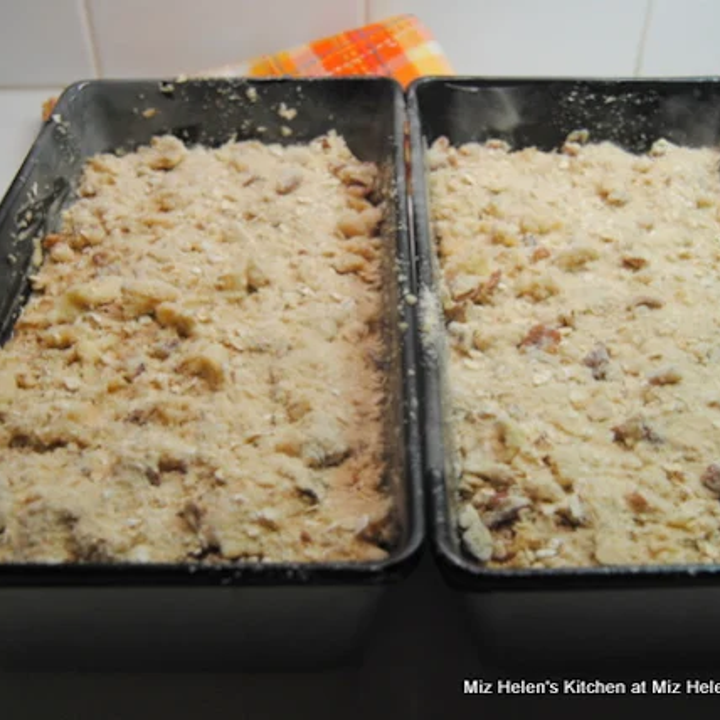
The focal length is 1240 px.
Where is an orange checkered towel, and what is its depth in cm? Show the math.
Location: (347, 56)
Endpoints: (44, 103), (438, 46)
Span in pixels = sqrt((438 - 44)^2 + (103 - 46)^2) = 398 px
Real span: about 16.0 cm
Distance from the camera = focal length * real span / span in pixels = 1240 * 16.0 / 398 = 49.8 cm
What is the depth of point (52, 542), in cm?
32.8
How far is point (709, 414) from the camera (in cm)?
36.2
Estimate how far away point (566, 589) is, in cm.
30.3
